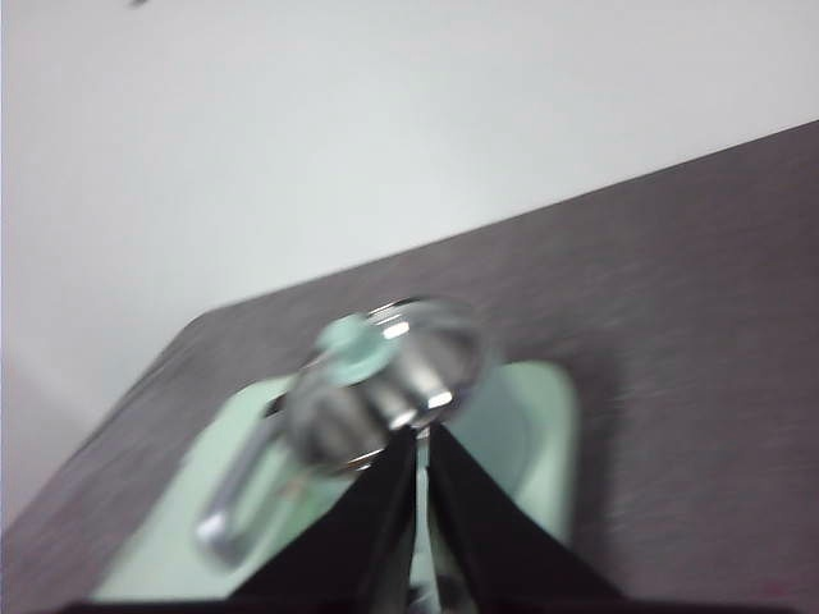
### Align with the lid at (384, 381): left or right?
Left

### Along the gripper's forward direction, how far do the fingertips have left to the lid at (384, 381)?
23.3 centimeters

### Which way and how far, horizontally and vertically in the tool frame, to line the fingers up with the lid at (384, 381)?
2.4 centimeters left / 11.3 centimeters down

